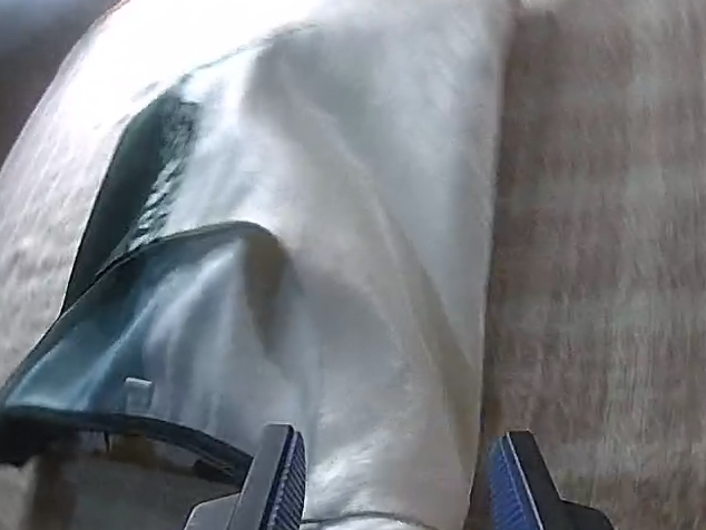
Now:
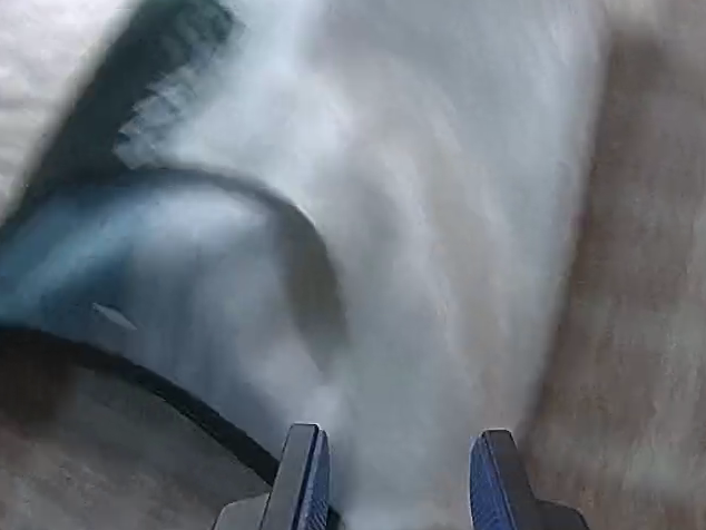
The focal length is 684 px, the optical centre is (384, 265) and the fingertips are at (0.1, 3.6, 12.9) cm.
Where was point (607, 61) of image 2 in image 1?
[506, 58]
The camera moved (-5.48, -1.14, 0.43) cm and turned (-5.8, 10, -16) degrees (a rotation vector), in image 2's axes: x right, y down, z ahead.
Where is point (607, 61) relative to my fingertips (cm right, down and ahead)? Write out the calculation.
Same point in image 1: (506, 58)
Lens distortion: significant, but it mostly cancels in the depth
Corrected for the turn = (506, 58) rotated by (5.8, -10, 16) degrees = (451, 12)
Disparity in x = 451 − 607 = -156 px
Pixels from centre = 451 − 384 = 67 px
Depth = (focal length × move right − pixels from centre × move ahead) ÷ disparity = (684 × (-5.48) − 67 × 0.43) ÷ (-156) = (-3748.32 − 28.81) ÷ (-156) = -3777.13 ÷ (-156) = 24.2 cm
Right of the camera ≈ 8.5 cm
Down from the camera ≈ -7.8 cm
Offset = (right, down, depth) − fingertips = (8.5, -7.8, 24.2) − (0.1, 3.6, 12.9) = (8.4, -11.4, 11.3) cm
If I closed now, would that point be between the fingertips? no
